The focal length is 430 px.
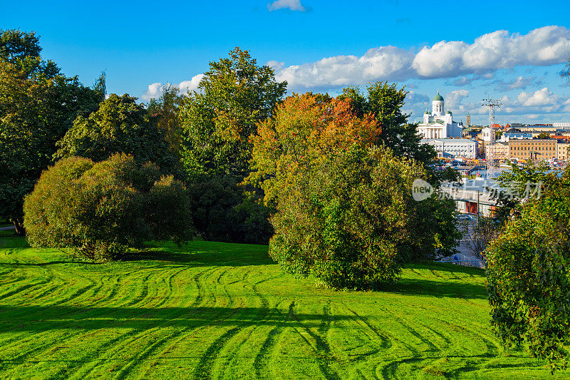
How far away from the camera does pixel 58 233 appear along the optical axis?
22953 millimetres

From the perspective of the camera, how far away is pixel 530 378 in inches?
361

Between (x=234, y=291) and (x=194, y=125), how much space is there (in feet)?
94.5

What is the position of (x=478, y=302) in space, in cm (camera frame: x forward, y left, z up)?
(1741, -789, -459)

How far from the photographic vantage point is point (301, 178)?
20.8 meters

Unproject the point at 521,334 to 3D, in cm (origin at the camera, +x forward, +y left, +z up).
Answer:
(827, -457, -279)

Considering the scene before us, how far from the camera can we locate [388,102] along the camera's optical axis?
45.8 meters

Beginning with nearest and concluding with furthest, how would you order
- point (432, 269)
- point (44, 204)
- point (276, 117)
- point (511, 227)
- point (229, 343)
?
point (511, 227) → point (229, 343) → point (44, 204) → point (432, 269) → point (276, 117)

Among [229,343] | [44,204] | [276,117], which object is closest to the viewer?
[229,343]

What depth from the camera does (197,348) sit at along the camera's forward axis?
10.6 metres

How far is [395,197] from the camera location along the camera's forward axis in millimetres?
17531

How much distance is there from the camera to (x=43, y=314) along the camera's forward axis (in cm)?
1359

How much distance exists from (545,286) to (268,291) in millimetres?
12785

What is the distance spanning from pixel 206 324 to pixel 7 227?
35.7 metres

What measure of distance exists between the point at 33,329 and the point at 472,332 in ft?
41.2

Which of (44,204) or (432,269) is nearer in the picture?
(44,204)

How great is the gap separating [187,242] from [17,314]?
1676cm

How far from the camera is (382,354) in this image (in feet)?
34.8

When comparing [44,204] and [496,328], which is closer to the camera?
[496,328]

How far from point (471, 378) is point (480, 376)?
27 centimetres

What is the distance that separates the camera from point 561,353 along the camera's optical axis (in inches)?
308

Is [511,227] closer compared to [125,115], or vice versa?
[511,227]

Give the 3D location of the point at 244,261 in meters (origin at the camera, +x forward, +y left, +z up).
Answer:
(27.72, 2.61, -4.63)
